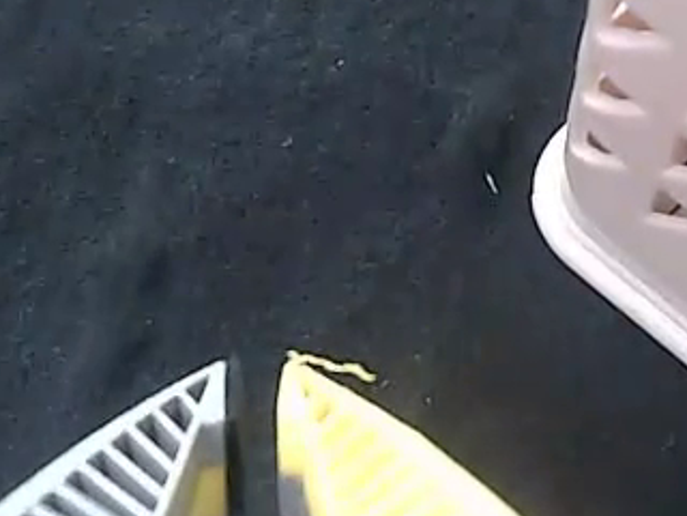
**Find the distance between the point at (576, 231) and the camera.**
About 17.9 cm from the camera.

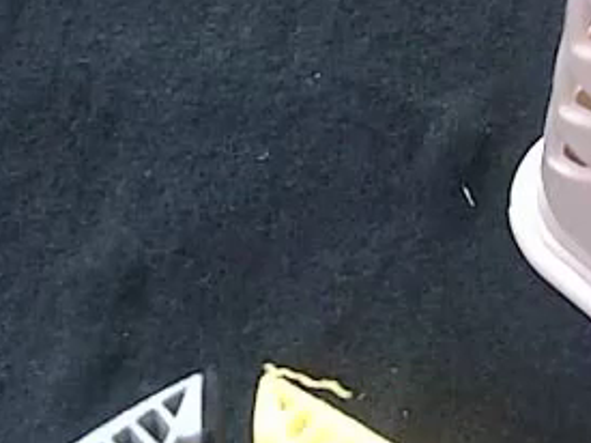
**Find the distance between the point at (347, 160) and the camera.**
About 19.2 cm from the camera.

